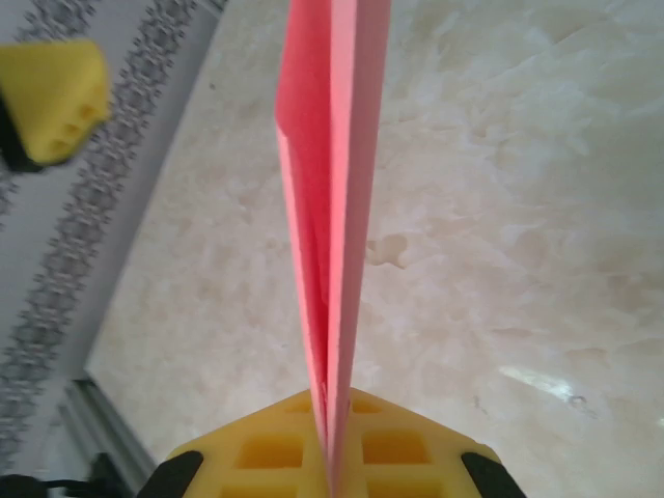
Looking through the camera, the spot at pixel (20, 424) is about 0.609 m away.
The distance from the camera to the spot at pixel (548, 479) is 0.203 m.
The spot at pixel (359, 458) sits 0.062 m from the camera.
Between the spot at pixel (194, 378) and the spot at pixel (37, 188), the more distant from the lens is the spot at pixel (37, 188).
